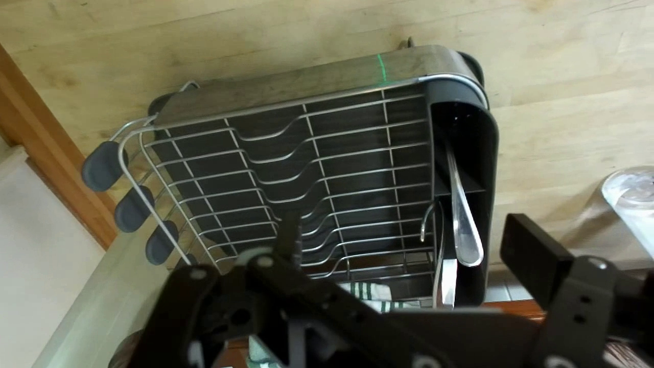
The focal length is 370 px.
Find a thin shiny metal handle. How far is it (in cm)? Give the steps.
Pixel: (468, 247)
Opposite edges: (447, 142), (472, 266)
Size in pixels = √((472 − 447)² + (266 − 142)²) = 126 px
Physical size ≈ 11.7 cm
Depth = focal length × physical size ÷ size in pixels = 370 × 11.7 ÷ 126 = 34.4 cm
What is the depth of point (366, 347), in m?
0.073
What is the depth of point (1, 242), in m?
1.587
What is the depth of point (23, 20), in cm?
41.1
